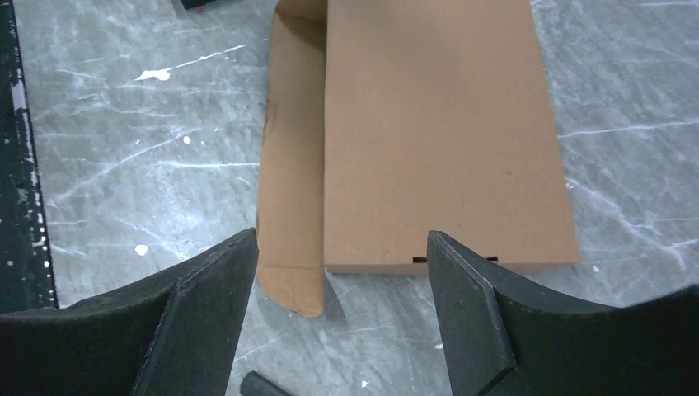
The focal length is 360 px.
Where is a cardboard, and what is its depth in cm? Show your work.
Pixel: (420, 109)
Edges: (262, 157), (560, 157)
Size in the image = 560 - 262 = 298 px
Physical size: about 24.4 cm
Depth = focal length * physical size / size in the image = 360 * 24.4 / 298 = 29.5 cm
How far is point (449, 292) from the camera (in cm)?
11.4
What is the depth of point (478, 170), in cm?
26.7
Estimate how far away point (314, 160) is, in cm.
32.8
